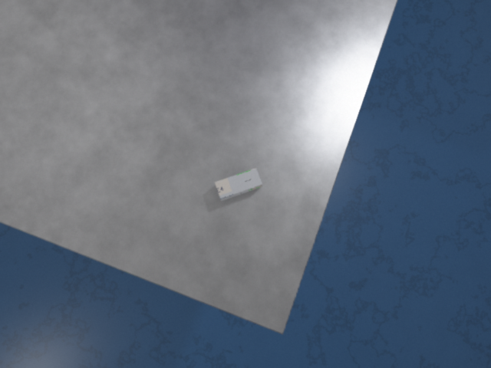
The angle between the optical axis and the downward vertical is 10 deg.
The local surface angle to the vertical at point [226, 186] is 90 deg.
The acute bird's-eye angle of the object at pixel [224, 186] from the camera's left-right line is 20 deg.
